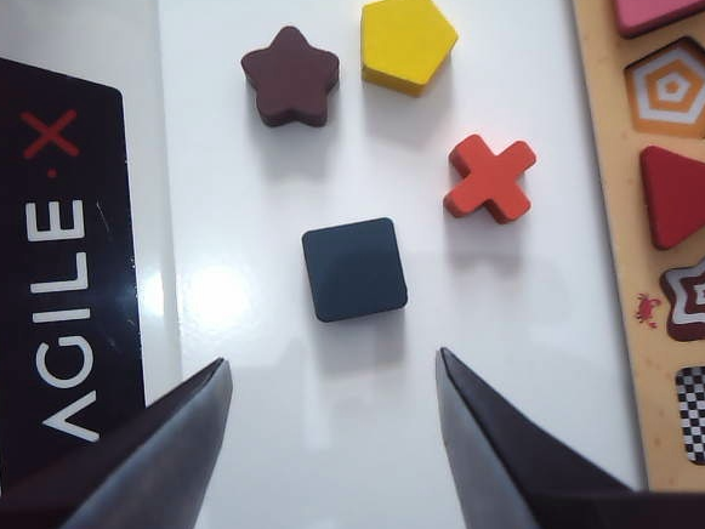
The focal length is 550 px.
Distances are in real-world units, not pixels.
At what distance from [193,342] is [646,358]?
0.540ft

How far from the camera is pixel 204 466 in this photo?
96 millimetres

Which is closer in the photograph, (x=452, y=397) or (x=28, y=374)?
(x=452, y=397)

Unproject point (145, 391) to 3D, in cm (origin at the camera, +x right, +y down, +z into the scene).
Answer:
(-7.3, 4.5, 19.7)

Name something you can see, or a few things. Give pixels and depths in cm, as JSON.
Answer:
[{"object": "glossy white table", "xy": [273, 467], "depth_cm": 19.7}]

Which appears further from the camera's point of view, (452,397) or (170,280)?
(170,280)

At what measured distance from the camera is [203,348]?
0.651ft

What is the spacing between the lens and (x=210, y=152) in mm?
208

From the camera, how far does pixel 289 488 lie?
19.7 centimetres

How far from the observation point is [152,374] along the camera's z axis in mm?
198

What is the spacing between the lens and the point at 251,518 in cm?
19.6

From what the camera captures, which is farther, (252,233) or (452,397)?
(252,233)

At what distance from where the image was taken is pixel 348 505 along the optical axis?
7.80 inches

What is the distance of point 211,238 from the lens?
0.671 ft

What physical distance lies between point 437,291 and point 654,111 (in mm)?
106

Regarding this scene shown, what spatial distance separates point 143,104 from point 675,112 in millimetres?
198

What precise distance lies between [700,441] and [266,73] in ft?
0.67

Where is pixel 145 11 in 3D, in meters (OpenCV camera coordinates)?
(-0.079, -0.096, 0.214)
